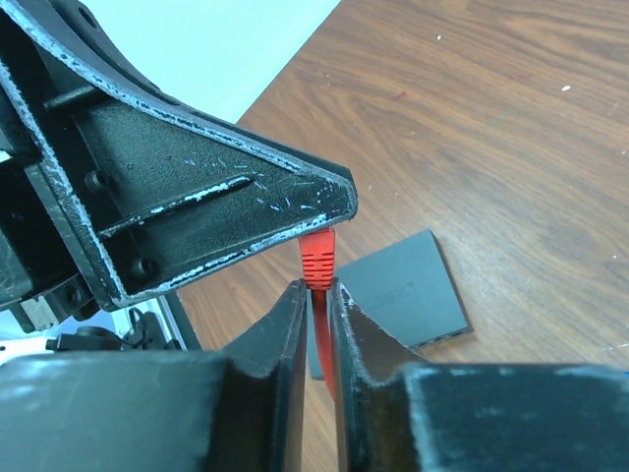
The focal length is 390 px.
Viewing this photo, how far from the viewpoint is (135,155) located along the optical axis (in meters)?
0.114

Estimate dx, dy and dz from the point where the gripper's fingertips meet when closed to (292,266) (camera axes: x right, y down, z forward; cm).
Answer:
(-3.5, 1.2, 32.4)

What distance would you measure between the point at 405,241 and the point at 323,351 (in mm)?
251

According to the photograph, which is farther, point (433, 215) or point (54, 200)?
point (433, 215)

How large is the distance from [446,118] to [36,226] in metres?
0.415

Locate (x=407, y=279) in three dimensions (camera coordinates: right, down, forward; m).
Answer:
(0.080, 0.035, 0.365)

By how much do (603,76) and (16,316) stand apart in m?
0.467

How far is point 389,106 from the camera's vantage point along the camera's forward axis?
0.482 meters

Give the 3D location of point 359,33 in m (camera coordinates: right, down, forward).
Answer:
(0.054, -0.303, 0.559)

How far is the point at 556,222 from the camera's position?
1.107 feet

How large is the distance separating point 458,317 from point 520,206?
4.82 inches

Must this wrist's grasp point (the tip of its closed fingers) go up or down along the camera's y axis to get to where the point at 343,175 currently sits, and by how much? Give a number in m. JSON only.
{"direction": "up", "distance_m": 0.040}

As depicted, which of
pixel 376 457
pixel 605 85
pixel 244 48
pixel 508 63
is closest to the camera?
pixel 376 457

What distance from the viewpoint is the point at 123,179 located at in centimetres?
11.6

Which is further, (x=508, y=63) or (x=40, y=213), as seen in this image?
(x=508, y=63)

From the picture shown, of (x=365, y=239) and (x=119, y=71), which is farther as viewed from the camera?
(x=365, y=239)

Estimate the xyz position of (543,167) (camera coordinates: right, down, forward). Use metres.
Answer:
(0.207, -0.070, 0.360)

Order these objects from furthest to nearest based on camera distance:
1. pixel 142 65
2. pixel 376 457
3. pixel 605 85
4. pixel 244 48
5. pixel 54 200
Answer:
1. pixel 244 48
2. pixel 142 65
3. pixel 605 85
4. pixel 54 200
5. pixel 376 457

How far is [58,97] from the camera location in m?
0.104

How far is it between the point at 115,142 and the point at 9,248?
4.0 centimetres

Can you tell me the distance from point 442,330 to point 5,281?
0.997 ft

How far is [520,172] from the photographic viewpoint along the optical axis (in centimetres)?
36.9

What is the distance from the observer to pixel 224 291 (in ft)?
1.703

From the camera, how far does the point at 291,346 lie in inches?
3.39

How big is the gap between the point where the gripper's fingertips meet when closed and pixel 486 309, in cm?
24.7

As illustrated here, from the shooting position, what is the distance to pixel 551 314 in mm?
316

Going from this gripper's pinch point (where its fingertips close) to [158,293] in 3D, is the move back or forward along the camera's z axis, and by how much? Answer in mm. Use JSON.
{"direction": "back", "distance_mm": 30}
